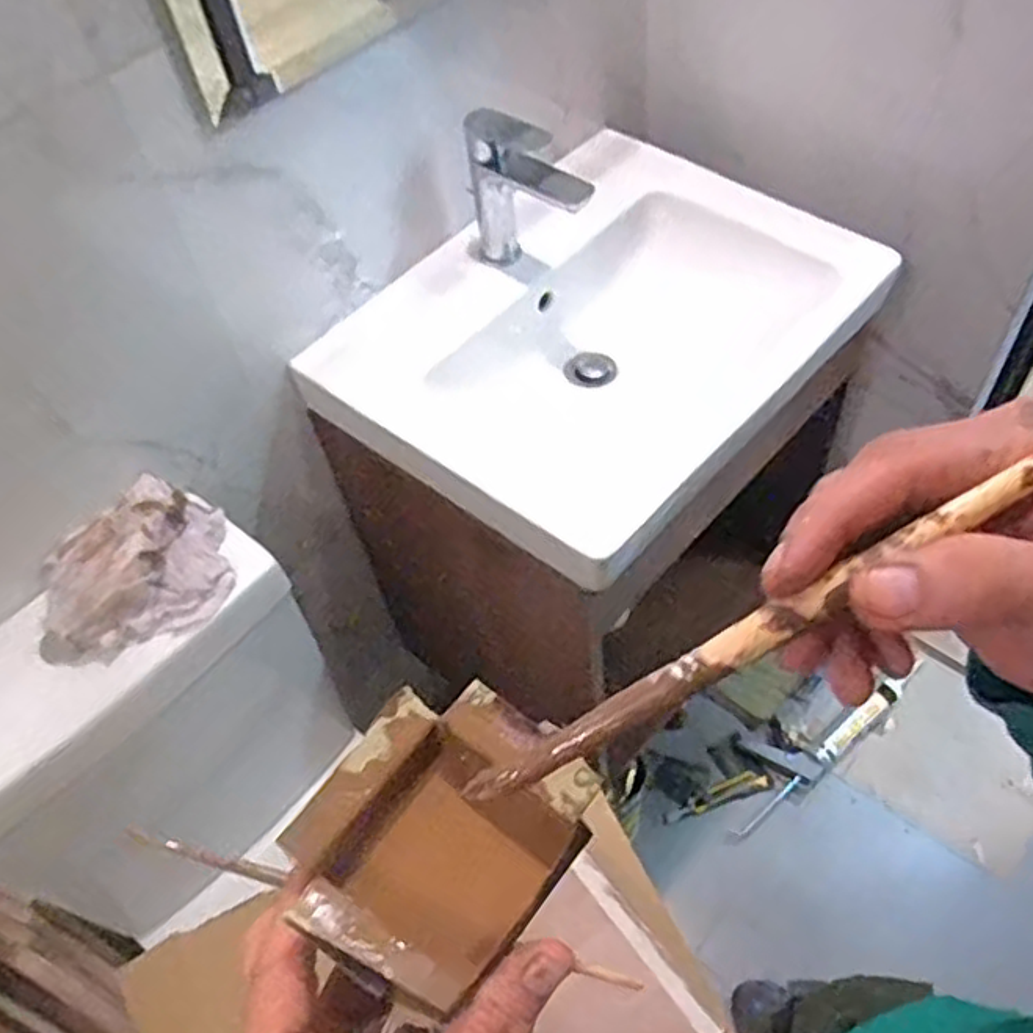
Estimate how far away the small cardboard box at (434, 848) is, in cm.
28.5
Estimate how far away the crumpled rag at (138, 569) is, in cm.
86.2
